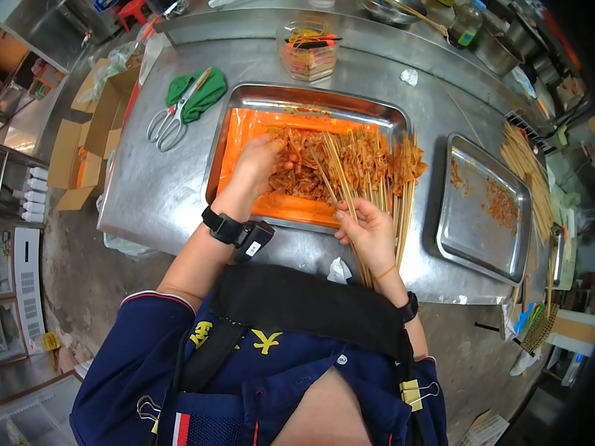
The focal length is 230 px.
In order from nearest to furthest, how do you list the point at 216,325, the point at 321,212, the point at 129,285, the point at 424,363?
the point at 216,325 → the point at 424,363 → the point at 321,212 → the point at 129,285

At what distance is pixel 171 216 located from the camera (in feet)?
1.397

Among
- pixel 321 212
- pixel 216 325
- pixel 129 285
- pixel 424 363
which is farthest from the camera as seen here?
pixel 129 285

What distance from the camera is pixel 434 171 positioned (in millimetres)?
450

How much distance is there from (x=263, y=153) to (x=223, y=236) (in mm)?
127

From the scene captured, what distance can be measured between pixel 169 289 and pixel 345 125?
0.441 m

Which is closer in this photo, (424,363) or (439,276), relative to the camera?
(424,363)

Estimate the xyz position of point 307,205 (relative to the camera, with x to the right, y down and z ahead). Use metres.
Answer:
(0.017, -0.031, 0.408)

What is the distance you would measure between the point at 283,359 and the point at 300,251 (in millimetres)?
267

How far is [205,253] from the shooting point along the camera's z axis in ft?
0.962

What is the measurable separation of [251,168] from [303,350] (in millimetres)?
230

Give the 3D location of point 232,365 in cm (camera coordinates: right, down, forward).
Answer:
(-4.7, 11.2, 14.9)

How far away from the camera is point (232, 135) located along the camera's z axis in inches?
16.91

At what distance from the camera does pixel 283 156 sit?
0.369 m

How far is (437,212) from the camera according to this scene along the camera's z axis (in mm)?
436

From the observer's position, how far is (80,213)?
1.121 meters

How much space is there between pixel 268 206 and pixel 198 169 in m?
0.176

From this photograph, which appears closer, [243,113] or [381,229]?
[381,229]

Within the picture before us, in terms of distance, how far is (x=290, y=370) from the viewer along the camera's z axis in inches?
5.46

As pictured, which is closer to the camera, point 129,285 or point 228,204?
point 228,204

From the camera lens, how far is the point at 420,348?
30.1cm

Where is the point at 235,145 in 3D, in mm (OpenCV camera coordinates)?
(-122, -156, 431)

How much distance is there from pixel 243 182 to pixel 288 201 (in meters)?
0.125
